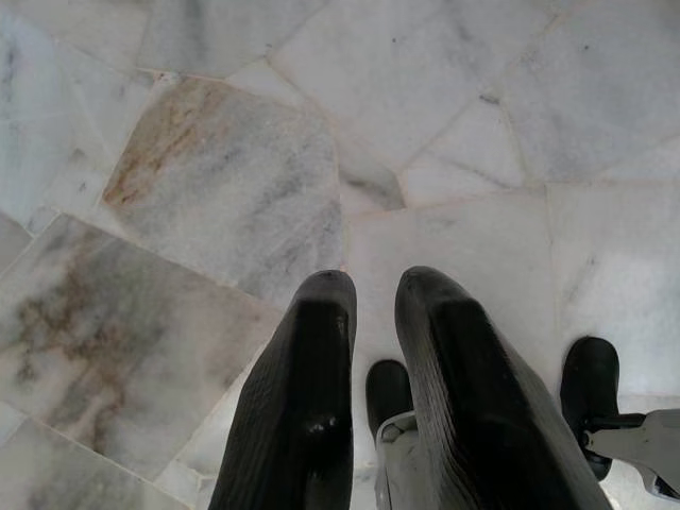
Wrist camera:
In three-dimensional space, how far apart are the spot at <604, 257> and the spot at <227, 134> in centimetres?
63.9 cm.

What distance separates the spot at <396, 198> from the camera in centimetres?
69.5 cm.

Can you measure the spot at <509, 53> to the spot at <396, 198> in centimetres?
31.5 cm.

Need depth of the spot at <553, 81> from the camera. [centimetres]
70.6 cm.

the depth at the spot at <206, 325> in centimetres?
69.5 cm.

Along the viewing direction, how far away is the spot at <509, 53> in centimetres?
72.0 cm.

